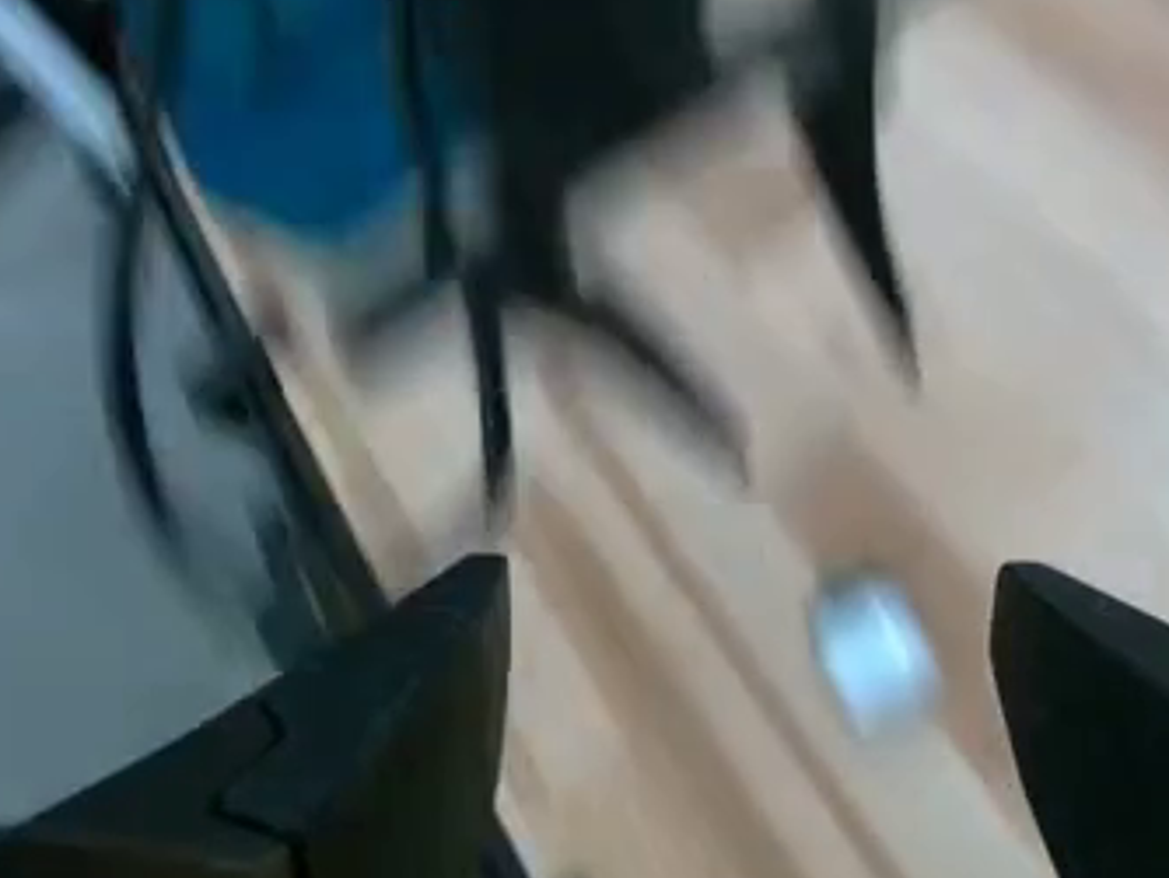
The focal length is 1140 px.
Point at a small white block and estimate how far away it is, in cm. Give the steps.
Position in the image: (869, 645)
Edge pixels: (827, 673), (919, 630)
Size in pixels = sqrt((919 - 827)^2 + (673 - 630)^2) = 102 px
True size ≈ 3.2 cm
Distance = focal length * true size / size in pixels = 1140 * 3.2 / 102 = 35.8 cm
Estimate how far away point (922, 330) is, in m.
0.403
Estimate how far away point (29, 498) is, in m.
1.878
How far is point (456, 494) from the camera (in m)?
0.458
